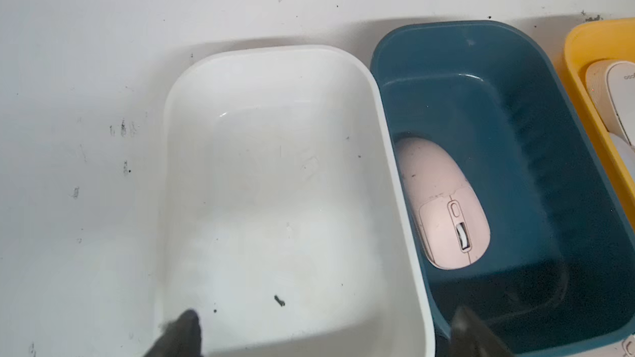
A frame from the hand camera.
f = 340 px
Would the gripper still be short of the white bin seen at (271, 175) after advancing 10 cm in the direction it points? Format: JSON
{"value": true}
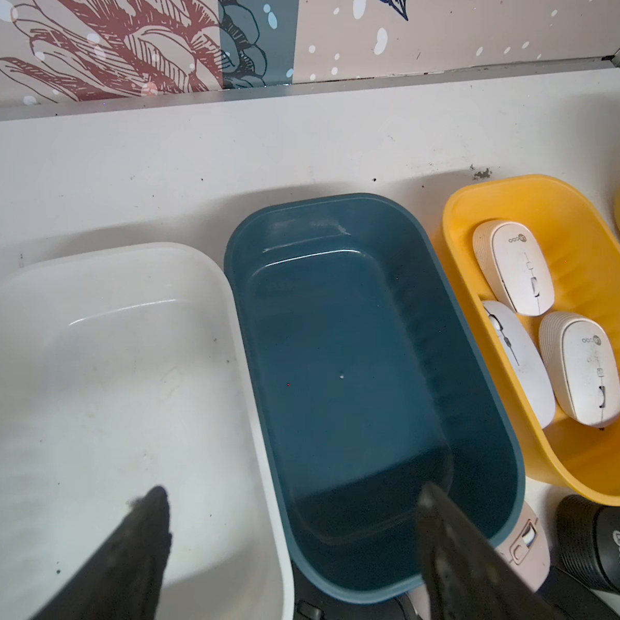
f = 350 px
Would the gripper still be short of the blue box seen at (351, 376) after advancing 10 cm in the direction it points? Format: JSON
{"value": true}
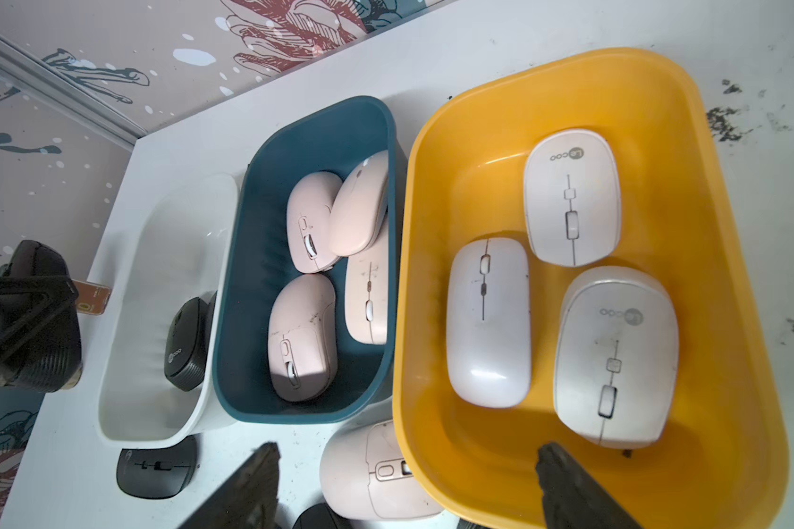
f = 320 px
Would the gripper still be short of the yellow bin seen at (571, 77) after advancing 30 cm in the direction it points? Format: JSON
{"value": false}
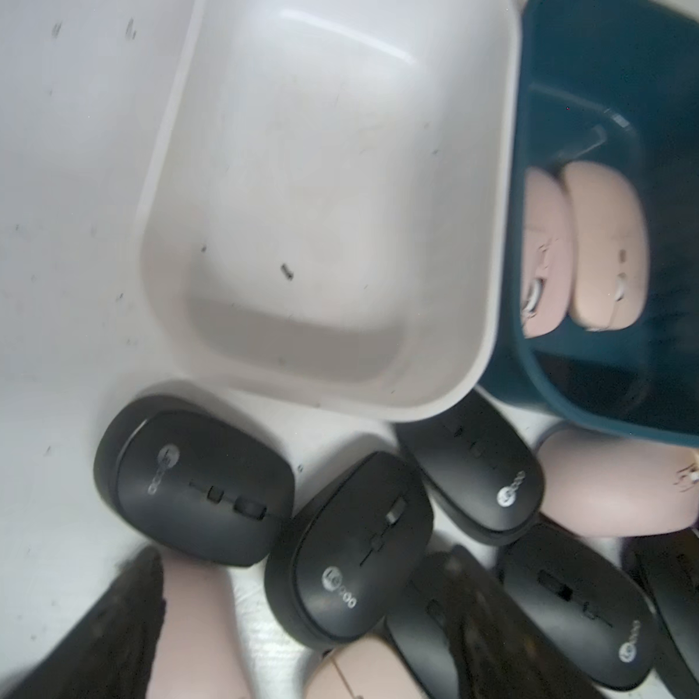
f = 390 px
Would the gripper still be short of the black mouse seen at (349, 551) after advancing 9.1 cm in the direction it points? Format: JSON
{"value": false}
